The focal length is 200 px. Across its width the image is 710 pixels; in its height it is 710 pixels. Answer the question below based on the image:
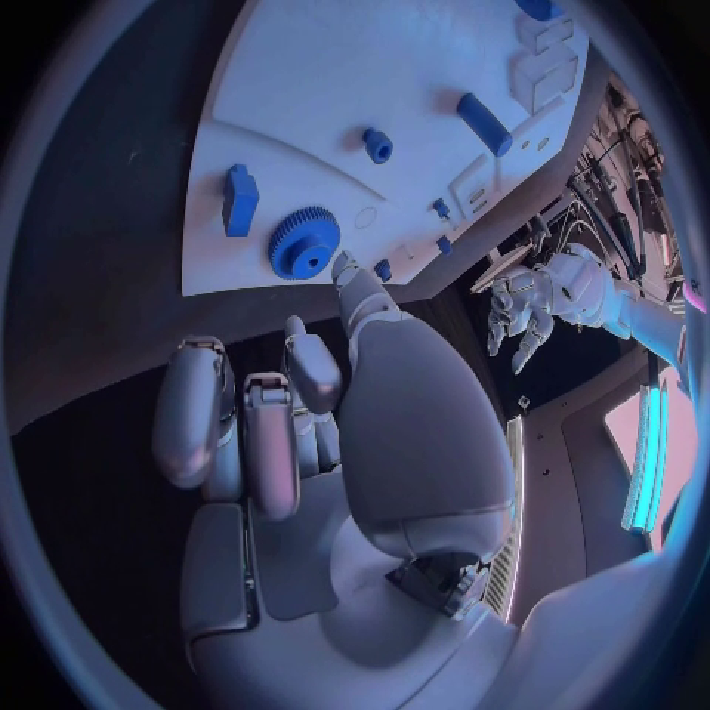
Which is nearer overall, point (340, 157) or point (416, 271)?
point (340, 157)

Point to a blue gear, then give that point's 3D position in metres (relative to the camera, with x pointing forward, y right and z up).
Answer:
[305, 244], at (0.131, -0.031, 0.063)

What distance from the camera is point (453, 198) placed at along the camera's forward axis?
19.4 centimetres

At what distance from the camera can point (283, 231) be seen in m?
0.121

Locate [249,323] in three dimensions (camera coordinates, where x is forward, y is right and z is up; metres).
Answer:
(0.226, -0.124, 0.032)

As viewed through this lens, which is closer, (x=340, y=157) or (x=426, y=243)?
(x=340, y=157)

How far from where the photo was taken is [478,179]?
16.2 centimetres

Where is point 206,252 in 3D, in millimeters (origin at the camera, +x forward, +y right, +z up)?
(105, -95, 55)

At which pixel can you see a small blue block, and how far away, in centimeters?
(241, 200), 6.9 centimeters

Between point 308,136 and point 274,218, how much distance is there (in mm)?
56

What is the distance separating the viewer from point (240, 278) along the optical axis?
0.482 feet

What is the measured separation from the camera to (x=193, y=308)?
0.143m

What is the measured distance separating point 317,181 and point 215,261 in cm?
8.3

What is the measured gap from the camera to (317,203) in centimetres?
12.4

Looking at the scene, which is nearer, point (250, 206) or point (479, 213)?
point (250, 206)

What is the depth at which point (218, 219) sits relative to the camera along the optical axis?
92 mm

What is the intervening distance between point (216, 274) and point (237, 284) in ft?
0.080

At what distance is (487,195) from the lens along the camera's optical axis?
7.88 inches

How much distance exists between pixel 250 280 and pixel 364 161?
0.389 ft
